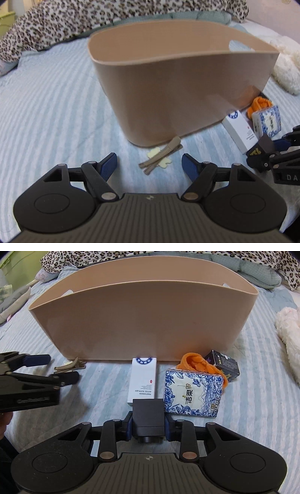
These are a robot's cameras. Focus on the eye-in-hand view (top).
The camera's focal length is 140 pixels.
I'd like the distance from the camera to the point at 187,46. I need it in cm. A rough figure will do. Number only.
29
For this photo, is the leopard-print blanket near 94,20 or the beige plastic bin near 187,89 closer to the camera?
beige plastic bin
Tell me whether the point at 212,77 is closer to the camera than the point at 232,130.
Yes
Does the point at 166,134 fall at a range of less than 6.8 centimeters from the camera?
No
